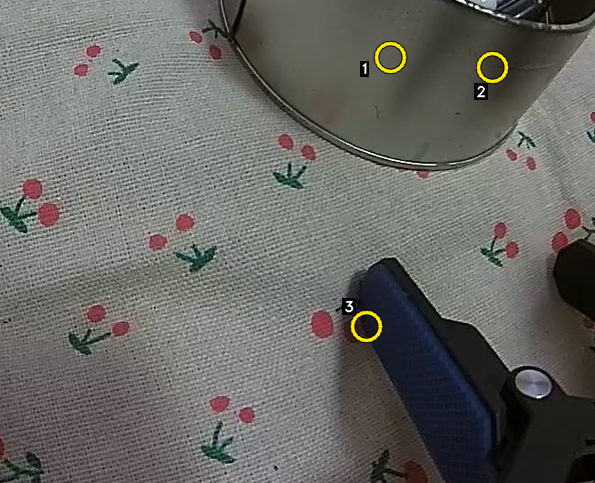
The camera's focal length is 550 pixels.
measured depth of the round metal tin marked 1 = 10.5 cm
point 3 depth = 11.4 cm
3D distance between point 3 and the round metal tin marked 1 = 5.4 cm
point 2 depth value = 10.6 cm
